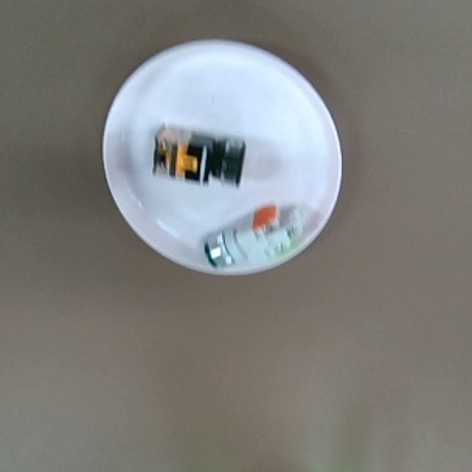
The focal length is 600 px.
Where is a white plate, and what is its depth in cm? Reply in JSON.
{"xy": [221, 87], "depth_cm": 44.3}
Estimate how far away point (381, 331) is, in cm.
56.5
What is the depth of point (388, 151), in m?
0.469
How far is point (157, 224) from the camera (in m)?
0.505
